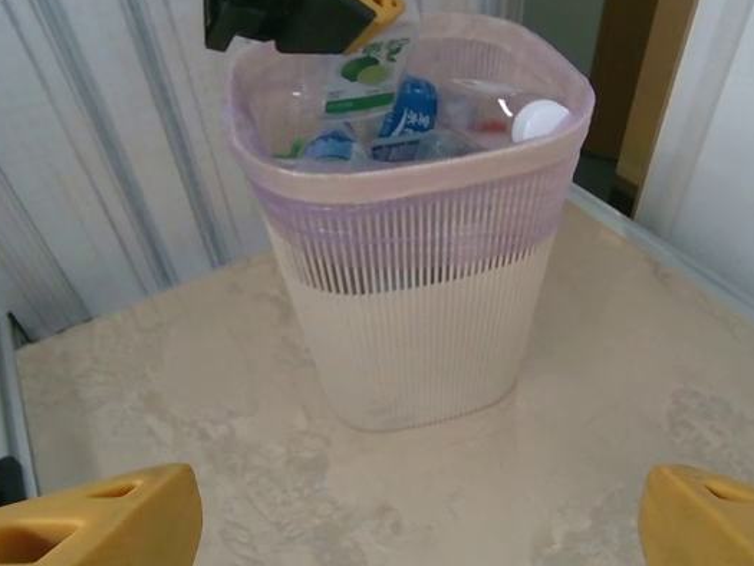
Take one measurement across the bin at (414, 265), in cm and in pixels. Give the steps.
Physical span ≈ 20.7 cm
Edges: (273, 246), (565, 196)
Span in the image = sqrt((565 - 273)^2 + (246 - 196)^2) = 296 px
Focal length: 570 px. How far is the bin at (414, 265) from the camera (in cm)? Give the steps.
Distance = focal length * physical span / span in the image = 570 * 20.7 / 296 = 39.9 cm
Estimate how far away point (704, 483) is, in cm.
8.4
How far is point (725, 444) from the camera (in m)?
0.523
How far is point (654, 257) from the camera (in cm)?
71.6
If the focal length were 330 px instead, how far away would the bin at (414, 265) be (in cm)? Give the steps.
Distance = focal length * physical span / span in the image = 330 * 20.7 / 296 = 23.1 cm
